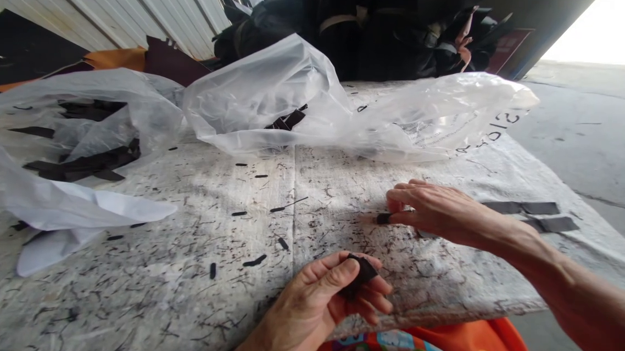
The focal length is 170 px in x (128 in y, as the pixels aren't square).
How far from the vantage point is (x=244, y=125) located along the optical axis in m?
0.305

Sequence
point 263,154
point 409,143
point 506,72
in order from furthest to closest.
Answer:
point 506,72 > point 263,154 > point 409,143

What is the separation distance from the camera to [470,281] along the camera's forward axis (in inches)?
7.55

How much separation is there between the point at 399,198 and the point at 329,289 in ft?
0.452

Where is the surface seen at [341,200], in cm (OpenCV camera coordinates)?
(4.5, 4.9, 25.8)

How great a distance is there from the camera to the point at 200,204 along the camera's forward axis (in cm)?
27.2

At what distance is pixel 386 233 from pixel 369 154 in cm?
16.2

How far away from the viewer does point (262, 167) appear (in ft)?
1.004

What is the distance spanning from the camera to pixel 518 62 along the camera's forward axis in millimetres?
1346

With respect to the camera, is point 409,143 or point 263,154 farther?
point 263,154

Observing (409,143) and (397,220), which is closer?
(397,220)

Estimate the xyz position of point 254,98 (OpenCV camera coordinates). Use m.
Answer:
(-0.086, -0.155, 0.264)

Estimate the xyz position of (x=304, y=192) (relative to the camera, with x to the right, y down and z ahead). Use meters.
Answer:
(-0.011, 0.034, 0.269)

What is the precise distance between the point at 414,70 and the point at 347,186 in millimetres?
534

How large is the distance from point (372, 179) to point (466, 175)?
0.162 metres

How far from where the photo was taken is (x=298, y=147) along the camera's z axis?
33.9 cm

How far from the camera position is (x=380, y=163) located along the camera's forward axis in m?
0.291

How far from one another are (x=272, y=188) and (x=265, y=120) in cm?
16.1

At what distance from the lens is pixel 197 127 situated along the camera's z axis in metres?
0.257

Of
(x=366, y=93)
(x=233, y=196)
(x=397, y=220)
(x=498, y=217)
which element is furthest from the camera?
(x=366, y=93)

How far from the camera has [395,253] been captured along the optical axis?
0.216 metres

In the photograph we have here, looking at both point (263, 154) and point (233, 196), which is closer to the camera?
point (233, 196)

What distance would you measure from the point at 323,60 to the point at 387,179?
227 millimetres
